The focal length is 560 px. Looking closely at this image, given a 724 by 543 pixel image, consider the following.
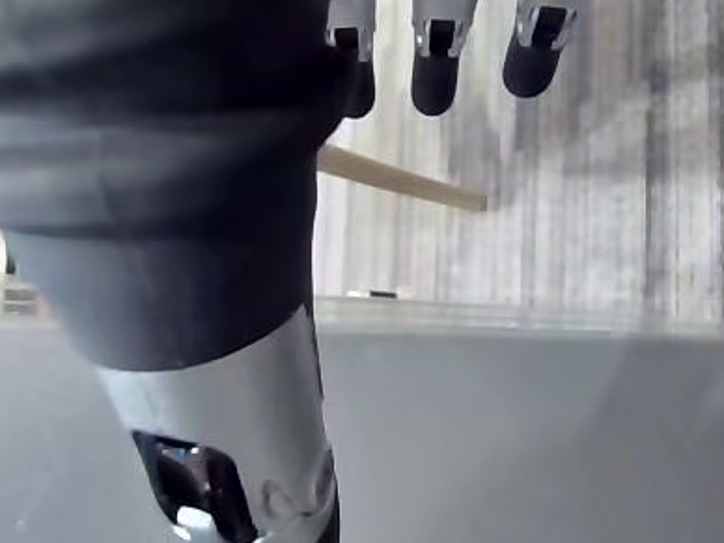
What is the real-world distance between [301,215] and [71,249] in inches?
0.81

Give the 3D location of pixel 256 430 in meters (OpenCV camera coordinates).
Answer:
(-0.011, 0.016, 0.059)

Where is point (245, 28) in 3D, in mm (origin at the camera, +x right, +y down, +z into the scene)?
(-9, -20, 45)

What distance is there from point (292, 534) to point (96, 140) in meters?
0.048

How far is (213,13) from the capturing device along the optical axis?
4.3 centimetres

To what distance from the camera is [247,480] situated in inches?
2.42

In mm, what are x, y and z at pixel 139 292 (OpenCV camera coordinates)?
(-20, 2, 51)

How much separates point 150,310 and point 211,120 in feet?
0.060

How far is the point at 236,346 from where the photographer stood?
5.5cm

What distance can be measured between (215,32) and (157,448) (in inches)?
1.63

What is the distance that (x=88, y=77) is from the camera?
0.044 meters

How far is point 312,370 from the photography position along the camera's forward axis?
64 mm

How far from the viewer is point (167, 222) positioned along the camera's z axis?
1.92 inches

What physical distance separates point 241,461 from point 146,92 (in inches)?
1.48

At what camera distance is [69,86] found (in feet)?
0.146

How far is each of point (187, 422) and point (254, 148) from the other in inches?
1.10

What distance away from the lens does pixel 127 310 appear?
0.171ft

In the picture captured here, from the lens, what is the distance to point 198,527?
6.4 cm
